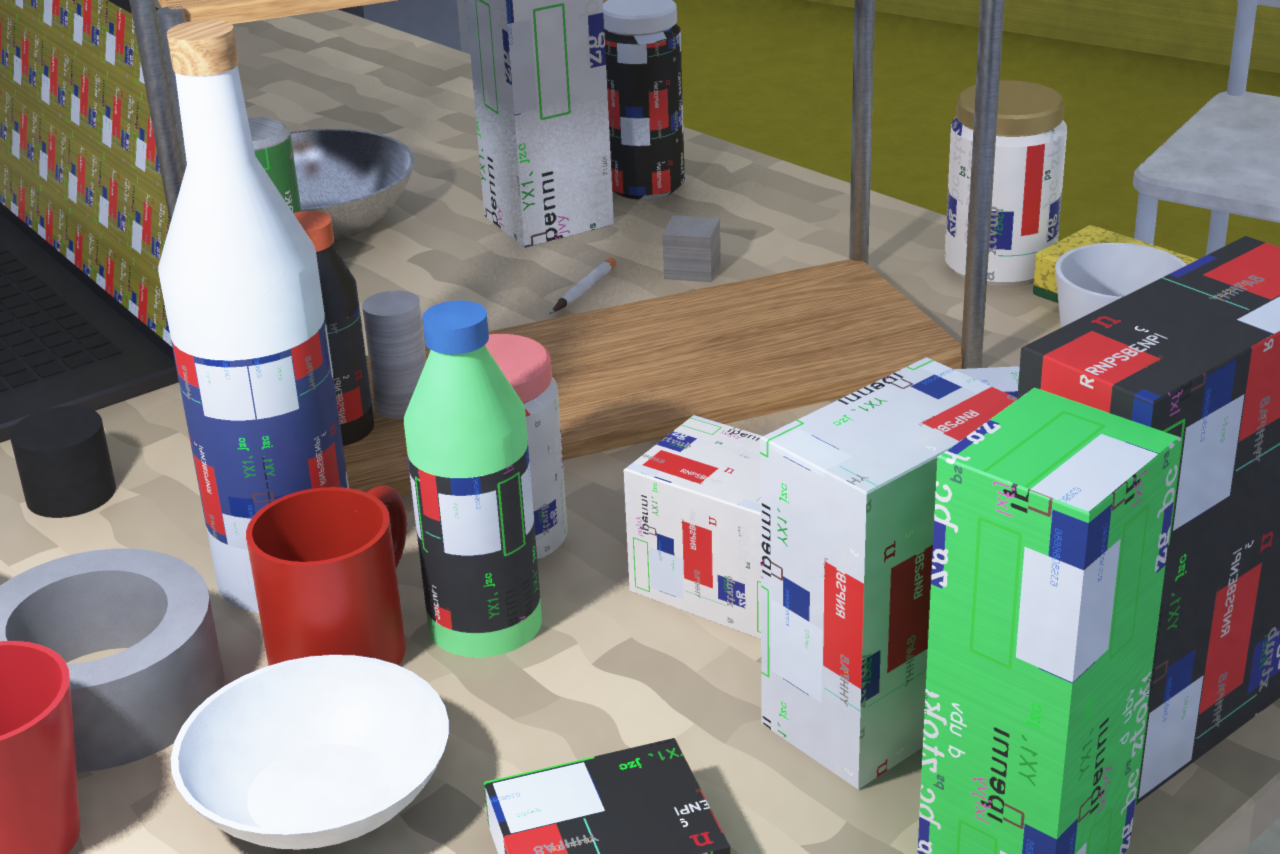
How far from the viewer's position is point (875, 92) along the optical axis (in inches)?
169.05

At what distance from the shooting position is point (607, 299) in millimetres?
1264

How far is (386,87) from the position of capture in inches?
65.24

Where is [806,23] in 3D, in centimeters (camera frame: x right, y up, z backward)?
(43.2, 104.7, -475.8)

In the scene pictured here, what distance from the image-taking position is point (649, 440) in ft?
3.595

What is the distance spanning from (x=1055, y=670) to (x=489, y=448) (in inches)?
11.79

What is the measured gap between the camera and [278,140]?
1187mm

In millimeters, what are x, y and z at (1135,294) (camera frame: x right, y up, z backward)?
(207, 55, -766)

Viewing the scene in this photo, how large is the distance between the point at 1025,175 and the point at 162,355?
57.8 cm

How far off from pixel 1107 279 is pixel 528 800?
550 mm

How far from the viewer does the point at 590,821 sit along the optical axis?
773 mm

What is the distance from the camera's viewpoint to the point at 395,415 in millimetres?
1108

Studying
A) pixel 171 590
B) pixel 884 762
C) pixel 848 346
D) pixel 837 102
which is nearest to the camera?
pixel 884 762

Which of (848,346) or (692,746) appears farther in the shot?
(848,346)

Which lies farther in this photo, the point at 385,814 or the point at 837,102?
the point at 837,102

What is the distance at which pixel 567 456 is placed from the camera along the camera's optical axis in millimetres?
1080

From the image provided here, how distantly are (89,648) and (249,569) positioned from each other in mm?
89
